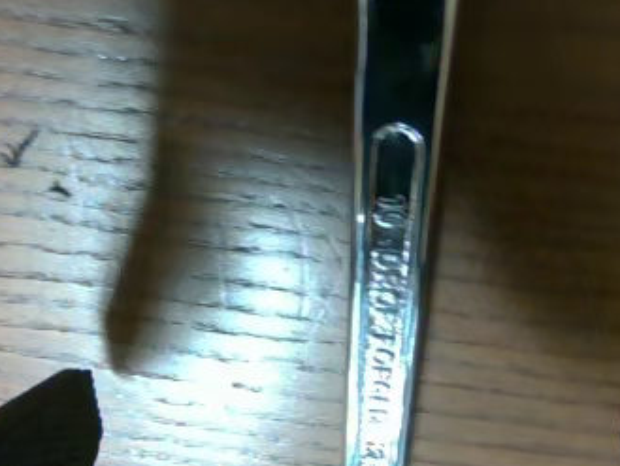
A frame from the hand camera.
range to the spot at (245,310)	9.9 cm.
the spot at (404,248) camera distance	8.7 cm.
distance from the spot at (404,248) to the spot at (29,8)	6.0 cm.
the spot at (592,268) distance from viewpoint	8.8 cm.
